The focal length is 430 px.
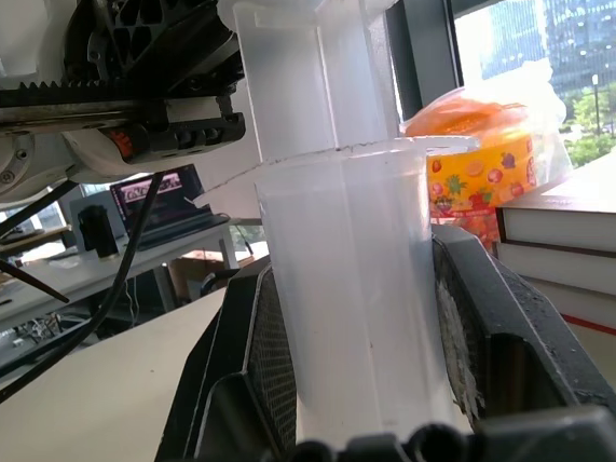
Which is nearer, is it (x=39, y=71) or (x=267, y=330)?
(x=267, y=330)

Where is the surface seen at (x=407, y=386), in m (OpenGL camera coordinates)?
(0.020, -0.031, -0.084)

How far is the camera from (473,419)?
0.068m

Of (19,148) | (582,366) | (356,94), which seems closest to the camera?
(582,366)

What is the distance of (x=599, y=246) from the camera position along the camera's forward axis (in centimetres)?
29.6

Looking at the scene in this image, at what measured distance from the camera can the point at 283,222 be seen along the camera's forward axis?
0.080 metres

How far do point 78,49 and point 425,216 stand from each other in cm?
12.5

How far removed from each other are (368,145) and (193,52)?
56 mm

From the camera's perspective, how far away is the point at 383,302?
0.261 feet

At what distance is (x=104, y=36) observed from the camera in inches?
4.96

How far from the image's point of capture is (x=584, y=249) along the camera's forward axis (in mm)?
306

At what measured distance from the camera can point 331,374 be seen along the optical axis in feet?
0.272

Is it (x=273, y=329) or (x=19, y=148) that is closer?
(x=273, y=329)

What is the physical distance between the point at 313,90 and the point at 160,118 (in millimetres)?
62

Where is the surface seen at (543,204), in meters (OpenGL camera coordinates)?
(0.186, 0.021, -0.330)

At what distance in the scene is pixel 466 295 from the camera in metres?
0.067

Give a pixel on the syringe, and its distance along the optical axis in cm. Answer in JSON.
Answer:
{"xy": [343, 288], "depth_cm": 7.9}

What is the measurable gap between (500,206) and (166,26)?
32.0cm
